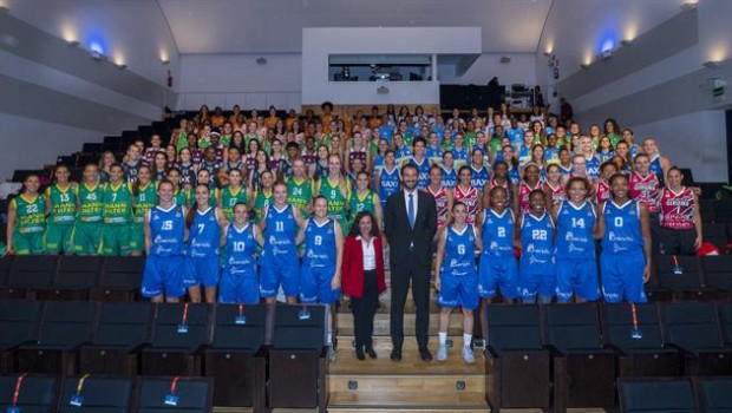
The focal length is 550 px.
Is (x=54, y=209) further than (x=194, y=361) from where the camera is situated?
Yes

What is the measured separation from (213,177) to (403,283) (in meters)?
3.55

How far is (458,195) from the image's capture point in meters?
6.57

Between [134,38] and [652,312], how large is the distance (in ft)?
50.1

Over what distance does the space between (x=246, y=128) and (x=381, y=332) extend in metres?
5.79

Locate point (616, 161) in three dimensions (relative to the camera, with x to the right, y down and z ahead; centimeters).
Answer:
(340, -62, 747)

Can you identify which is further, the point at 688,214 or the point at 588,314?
the point at 688,214

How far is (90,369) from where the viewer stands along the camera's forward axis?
15.6 ft

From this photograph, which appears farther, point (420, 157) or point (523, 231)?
point (420, 157)

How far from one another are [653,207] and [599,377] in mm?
3038

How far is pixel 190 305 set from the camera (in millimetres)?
5199

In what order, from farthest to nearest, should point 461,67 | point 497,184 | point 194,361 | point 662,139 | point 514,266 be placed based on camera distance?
point 461,67
point 662,139
point 497,184
point 514,266
point 194,361

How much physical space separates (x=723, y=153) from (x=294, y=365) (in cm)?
972

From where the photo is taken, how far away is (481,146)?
29.4 feet

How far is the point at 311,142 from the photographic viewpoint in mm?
8570

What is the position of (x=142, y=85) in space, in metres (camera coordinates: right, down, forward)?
(-6.57, -3.55, 16.17)

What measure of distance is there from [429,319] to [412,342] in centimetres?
31

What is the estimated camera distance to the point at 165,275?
574 centimetres

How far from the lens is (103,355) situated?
4.72 m

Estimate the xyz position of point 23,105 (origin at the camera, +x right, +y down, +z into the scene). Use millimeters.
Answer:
(-6766, -1991, 10867)

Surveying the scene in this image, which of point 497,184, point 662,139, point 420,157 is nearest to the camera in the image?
point 497,184

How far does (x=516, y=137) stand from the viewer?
9.87 meters

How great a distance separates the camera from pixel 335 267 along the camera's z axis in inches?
220
